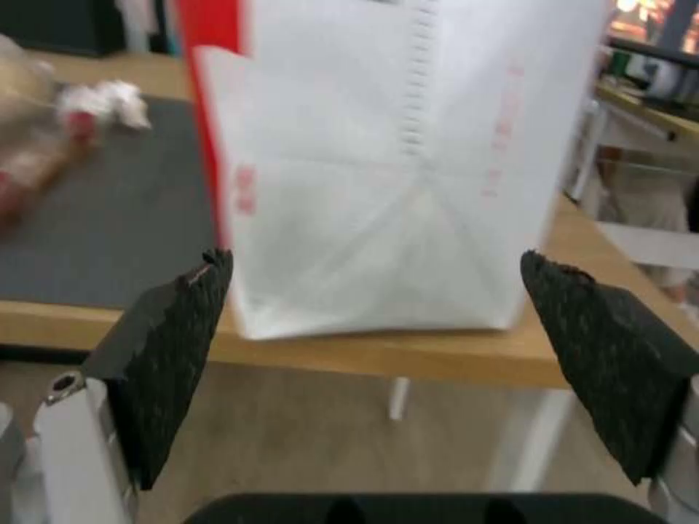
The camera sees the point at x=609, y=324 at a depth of 3 in.
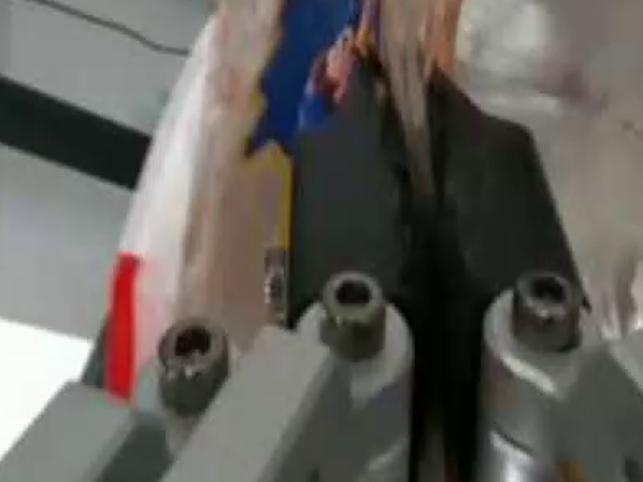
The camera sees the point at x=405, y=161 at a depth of 5 in.
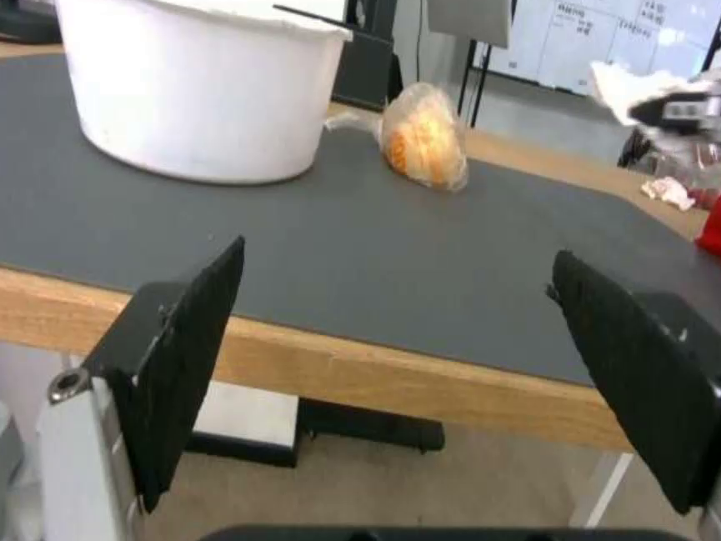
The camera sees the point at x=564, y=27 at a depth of 102 in.
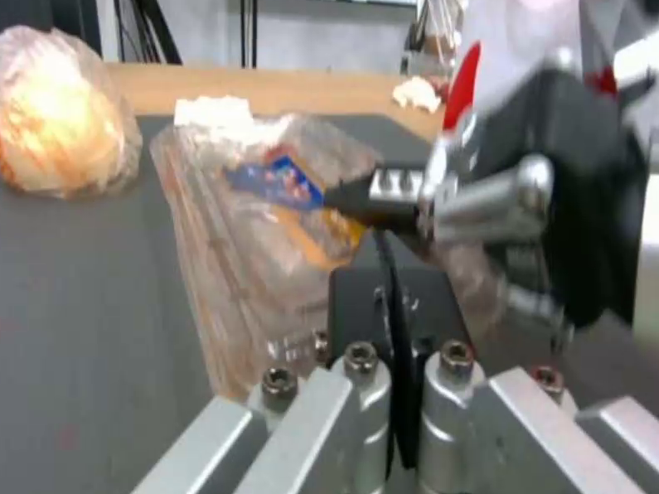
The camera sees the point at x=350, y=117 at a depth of 19 in.
